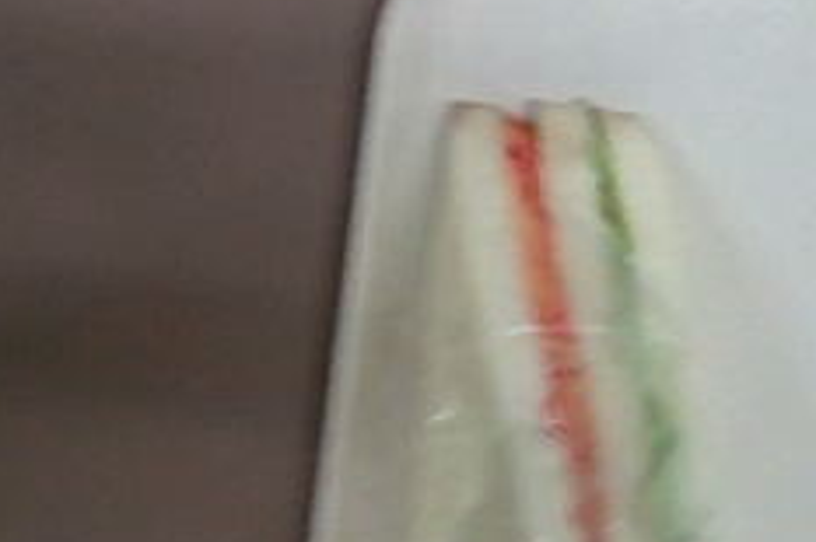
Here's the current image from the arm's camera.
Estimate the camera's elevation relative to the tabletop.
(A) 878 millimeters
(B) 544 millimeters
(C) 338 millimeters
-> C
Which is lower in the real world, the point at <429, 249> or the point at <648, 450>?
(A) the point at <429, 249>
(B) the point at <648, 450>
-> A
